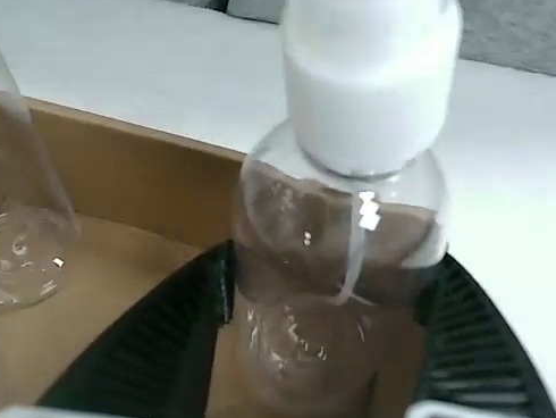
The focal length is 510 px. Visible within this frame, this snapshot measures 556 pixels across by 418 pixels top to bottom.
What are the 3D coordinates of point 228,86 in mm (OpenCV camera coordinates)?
(-24, -59, 246)

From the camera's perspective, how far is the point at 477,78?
0.853 ft

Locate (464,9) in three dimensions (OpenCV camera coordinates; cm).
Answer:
(8.8, -9.4, 24.0)

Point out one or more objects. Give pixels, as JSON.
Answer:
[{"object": "capped bottle", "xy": [337, 228]}]

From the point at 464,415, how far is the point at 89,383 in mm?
61

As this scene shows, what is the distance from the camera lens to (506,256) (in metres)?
0.195

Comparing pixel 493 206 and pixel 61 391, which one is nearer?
pixel 61 391

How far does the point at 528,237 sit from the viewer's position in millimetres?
201

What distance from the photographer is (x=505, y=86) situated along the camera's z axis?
0.257 meters

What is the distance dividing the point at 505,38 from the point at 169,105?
163 mm

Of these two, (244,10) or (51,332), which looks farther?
(244,10)

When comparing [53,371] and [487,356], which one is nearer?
[487,356]

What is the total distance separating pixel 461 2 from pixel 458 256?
123 millimetres

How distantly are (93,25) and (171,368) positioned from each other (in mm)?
226

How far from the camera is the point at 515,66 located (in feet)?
0.843

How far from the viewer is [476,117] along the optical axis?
9.53 inches

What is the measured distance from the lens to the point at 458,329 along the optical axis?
3.99 inches

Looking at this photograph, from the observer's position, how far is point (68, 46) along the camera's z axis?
255mm
